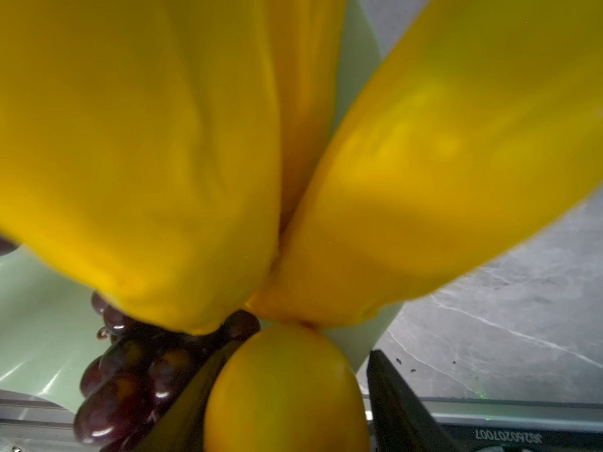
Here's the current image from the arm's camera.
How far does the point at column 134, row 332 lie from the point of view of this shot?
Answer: 110 mm.
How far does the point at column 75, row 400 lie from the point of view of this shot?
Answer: 144 mm.
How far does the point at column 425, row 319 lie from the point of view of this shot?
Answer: 166 mm.
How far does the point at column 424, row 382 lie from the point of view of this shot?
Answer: 185 mm.
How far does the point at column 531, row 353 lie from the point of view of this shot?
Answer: 165 mm.
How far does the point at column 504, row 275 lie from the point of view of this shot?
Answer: 148 mm.
